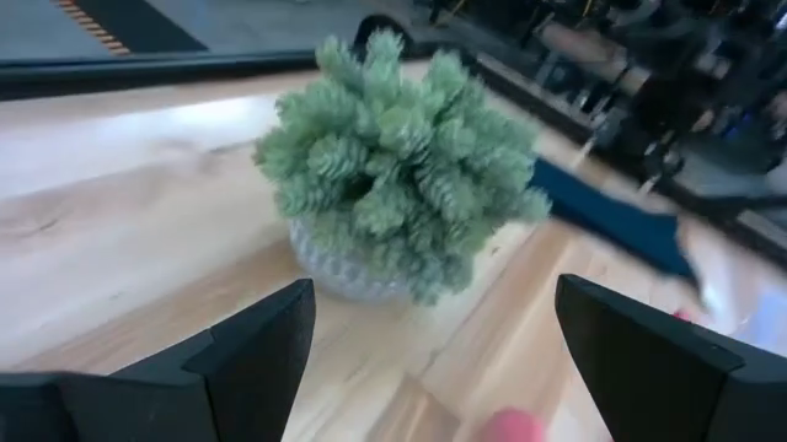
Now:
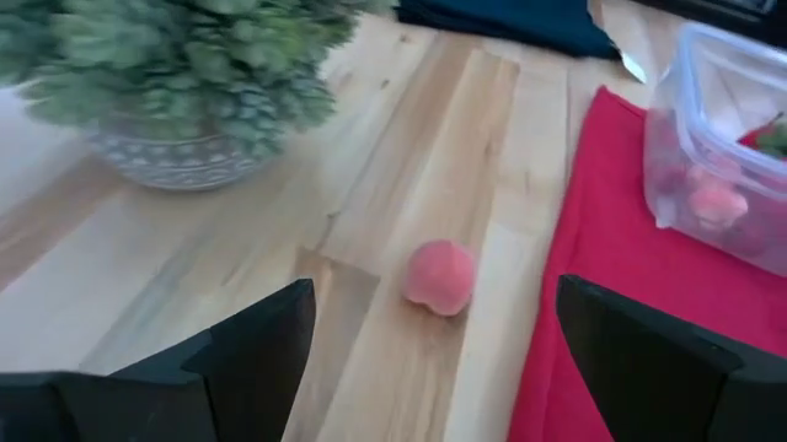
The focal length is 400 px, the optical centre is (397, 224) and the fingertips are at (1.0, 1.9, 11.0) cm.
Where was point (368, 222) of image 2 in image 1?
[461, 368]
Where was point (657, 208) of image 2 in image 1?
out of view
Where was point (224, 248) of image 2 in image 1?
[350, 350]
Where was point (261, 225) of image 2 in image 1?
[380, 341]
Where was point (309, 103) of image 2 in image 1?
[464, 275]
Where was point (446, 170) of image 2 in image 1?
[531, 342]
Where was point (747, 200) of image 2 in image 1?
out of view
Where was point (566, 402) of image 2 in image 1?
out of view
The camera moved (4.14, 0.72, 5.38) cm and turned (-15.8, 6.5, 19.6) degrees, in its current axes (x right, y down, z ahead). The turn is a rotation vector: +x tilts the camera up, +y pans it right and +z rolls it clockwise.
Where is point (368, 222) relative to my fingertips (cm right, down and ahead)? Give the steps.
Same point in image 1: (461, 368)
Lens distortion: small
Corrected for the turn = (461, 368) rotated by (15.8, -6.5, -19.6) degrees = (437, 233)
Disparity in x = 437 − 368 = 69 px
Pixels from centre = 437 − 397 = 40 px
Depth = (focal length × move right − pixels from centre × move ahead) / disparity = (400 × 4.14 − 40 × 5.38) / 69 = (1656 − 215.2) / 69 = 1440.8 / 69 = 20.9 cm
Right of the camera = (x − centre x) × depth / focal length = (368 − 397) × 20.9 / 400 = -1.5 cm
Down from the camera = (y − centre y) × depth / focal length = (222 − 224) × 20.9 / 400 = -0.1 cm
Offset = (right, down, depth) − fingertips = (-1.5, -0.1, 20.9) − (1.0, 1.9, 11.0) = (-2.5, -2.0, 9.9) cm
Is that point where the fingertips would close? no
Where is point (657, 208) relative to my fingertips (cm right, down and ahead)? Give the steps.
Same point in image 1: out of view, so can't triangulate
Estimated depth ≈ 24.7 cm
Right of the camera ≈ 16.3 cm
Down from the camera ≈ -1.0 cm
Offset = (right, down, depth) − fingertips = (16.3, -1.0, 24.7) − (1.0, 1.9, 11.0) = (15.3, -2.9, 13.7) cm
Is that point where the fingertips would close? no
